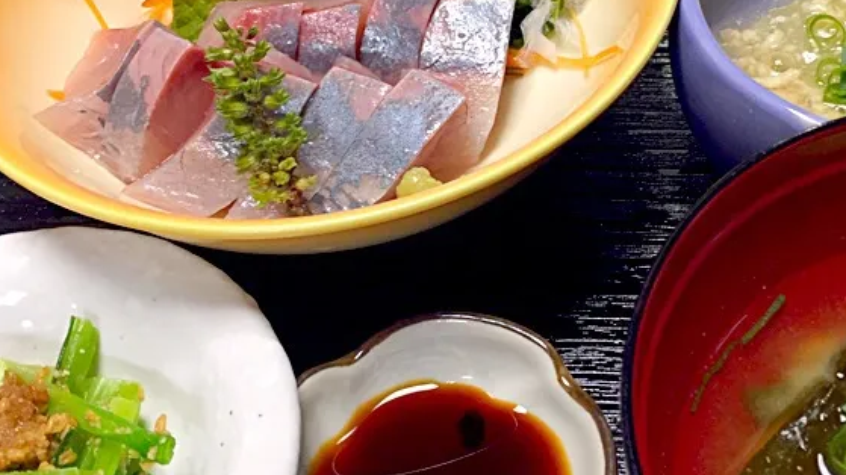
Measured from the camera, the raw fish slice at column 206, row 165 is 37.2 cm away.
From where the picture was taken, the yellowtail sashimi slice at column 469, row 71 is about 39.8 cm away.
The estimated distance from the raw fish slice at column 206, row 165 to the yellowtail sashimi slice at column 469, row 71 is 7.3 cm.
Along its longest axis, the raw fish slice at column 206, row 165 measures 5.0 cm.
